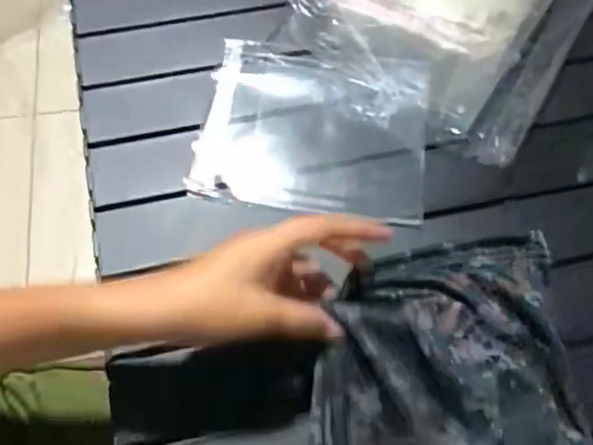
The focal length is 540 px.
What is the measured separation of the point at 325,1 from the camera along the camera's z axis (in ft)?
1.64

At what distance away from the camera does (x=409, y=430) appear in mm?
313

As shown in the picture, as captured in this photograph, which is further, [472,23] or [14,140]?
[14,140]

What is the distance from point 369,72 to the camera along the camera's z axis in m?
0.47

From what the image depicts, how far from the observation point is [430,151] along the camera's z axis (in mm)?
443

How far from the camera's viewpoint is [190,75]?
46.9 centimetres

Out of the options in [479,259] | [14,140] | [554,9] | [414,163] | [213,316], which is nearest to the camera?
[213,316]

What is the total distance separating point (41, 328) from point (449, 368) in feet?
0.78

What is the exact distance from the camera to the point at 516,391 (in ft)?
1.15

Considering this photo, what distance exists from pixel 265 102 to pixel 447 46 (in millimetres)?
169

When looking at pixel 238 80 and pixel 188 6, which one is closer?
pixel 238 80

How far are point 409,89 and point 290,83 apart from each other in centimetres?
9.9

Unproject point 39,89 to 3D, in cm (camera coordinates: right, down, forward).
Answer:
(-45.2, -23.0, 97.2)

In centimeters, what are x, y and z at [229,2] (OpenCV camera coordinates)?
(-6.0, -19.6, 50.7)

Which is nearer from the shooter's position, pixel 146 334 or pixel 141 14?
pixel 146 334

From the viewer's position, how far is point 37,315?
0.29 m

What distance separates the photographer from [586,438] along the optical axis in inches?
13.29

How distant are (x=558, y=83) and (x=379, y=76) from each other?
147mm

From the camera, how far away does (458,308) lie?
0.37 metres

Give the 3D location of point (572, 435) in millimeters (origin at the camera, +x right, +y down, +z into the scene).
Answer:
(176, 137, 339)

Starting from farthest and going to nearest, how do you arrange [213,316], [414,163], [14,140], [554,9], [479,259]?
1. [14,140]
2. [554,9]
3. [414,163]
4. [479,259]
5. [213,316]

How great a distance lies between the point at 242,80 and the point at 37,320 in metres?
0.26

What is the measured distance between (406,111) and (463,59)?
77 mm
